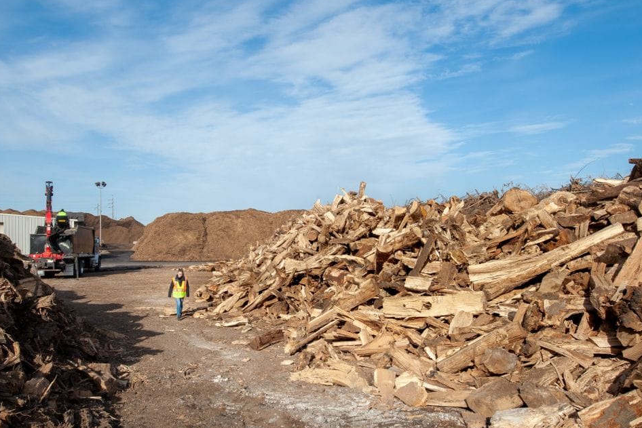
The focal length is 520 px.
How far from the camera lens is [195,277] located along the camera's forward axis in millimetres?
22027

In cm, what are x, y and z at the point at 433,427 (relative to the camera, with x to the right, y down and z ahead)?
(127, 242, 584)

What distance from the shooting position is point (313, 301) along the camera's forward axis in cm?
1209

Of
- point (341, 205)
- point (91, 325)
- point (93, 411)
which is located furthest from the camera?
point (341, 205)

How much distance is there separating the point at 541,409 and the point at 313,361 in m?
3.87

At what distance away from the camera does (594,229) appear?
8.95 metres

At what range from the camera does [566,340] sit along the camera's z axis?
675 cm

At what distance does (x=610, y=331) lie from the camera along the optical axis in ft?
21.6

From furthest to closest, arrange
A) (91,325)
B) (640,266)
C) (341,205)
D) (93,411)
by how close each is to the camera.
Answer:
(341,205) → (91,325) → (640,266) → (93,411)

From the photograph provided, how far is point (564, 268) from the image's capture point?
807 cm

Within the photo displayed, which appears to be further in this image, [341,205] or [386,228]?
[341,205]

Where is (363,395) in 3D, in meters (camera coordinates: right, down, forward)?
(0.57, 2.47, 6.97)

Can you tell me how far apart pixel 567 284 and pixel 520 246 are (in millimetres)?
1433

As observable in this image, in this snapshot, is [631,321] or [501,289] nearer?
[631,321]

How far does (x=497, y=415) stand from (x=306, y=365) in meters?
3.57

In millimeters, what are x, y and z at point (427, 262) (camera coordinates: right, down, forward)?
(1992, 924, 9765)

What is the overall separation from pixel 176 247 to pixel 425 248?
37222 mm

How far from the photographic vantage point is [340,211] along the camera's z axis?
586 inches

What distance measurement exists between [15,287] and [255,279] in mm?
6857

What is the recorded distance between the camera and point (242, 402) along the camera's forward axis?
682cm

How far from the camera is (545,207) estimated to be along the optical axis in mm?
9720

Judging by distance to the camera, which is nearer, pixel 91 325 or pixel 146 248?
pixel 91 325

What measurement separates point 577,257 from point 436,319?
7.69ft
